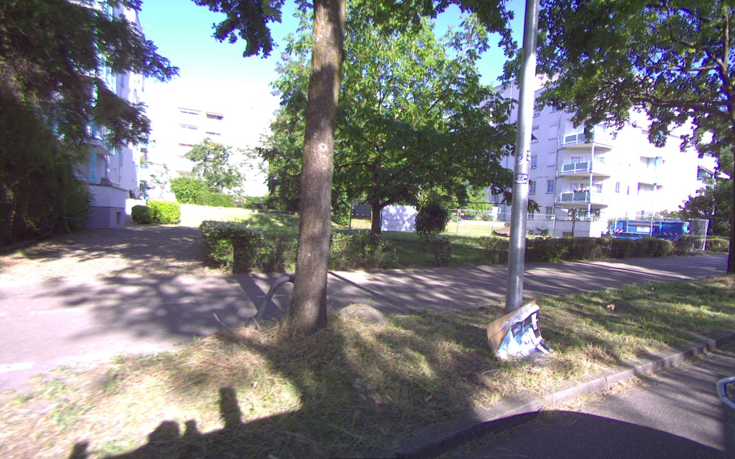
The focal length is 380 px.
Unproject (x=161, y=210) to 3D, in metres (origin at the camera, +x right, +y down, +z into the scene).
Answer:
(-12.81, -1.29, 23.12)

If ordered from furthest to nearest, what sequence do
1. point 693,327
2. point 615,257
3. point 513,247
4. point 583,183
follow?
point 583,183 > point 615,257 > point 693,327 > point 513,247

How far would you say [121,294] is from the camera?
575 cm

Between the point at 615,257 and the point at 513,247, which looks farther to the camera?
the point at 615,257

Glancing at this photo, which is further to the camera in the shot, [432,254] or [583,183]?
[583,183]

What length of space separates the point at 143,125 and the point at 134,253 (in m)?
3.11

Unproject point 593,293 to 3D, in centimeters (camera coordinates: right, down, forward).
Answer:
(458, 122, 772)

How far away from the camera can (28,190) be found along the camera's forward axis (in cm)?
926

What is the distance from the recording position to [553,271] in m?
11.0

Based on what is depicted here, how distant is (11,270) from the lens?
680 centimetres

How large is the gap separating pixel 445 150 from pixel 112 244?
9983mm

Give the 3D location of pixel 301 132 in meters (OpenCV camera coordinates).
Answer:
(-0.66, -0.92, 3.61)

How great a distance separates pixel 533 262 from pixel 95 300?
1204 cm

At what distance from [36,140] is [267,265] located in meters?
5.67

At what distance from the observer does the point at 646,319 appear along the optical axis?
5780 mm

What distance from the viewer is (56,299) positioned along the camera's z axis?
208 inches

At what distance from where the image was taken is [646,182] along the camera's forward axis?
138ft

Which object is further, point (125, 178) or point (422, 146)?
point (125, 178)

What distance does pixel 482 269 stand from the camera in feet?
34.7

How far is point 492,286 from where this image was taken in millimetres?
8232

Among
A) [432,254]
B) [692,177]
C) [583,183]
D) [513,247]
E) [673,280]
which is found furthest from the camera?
[692,177]

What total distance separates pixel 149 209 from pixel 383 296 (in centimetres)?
2110

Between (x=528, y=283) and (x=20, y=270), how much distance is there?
10.3m
